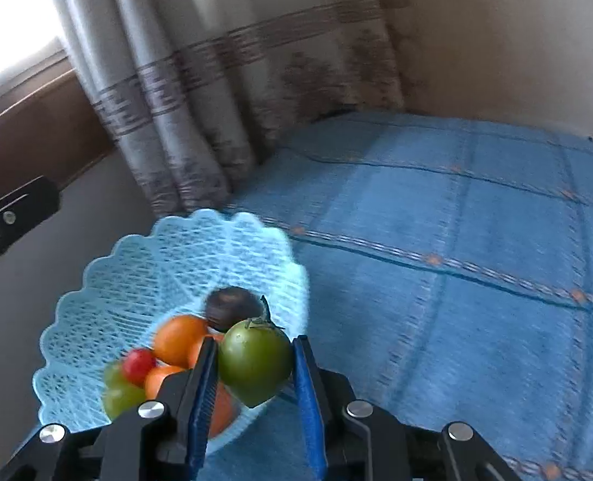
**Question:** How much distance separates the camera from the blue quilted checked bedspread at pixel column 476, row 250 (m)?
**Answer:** Approximately 0.239 meters.

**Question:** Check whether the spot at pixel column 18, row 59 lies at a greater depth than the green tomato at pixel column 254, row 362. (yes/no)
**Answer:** Yes.

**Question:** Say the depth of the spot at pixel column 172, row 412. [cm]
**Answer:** Around 7.4 centimeters.

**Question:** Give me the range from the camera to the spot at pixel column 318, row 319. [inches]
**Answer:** 9.3 inches from the camera.

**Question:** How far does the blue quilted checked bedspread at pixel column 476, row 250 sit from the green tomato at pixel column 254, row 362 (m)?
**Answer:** 0.208 meters

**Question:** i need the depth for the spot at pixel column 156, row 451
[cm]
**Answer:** That's 6.2 centimeters.

